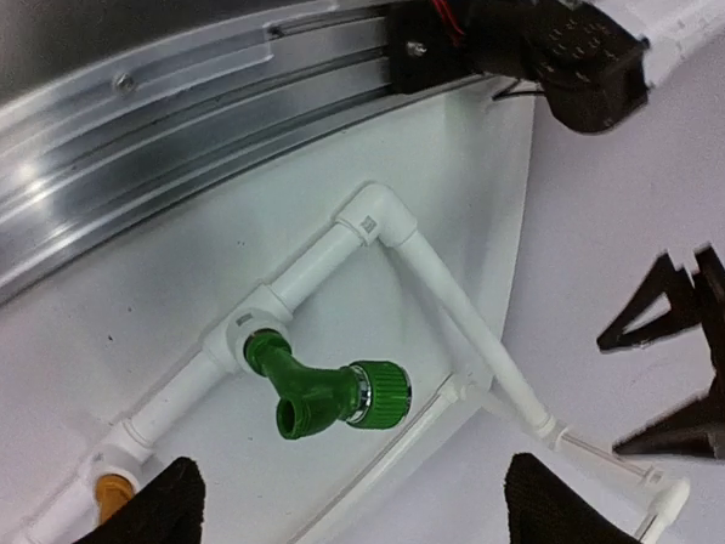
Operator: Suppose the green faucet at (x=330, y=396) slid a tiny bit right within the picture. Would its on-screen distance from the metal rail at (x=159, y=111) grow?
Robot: Yes
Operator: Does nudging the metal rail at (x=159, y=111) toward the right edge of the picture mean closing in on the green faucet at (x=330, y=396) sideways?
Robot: Yes
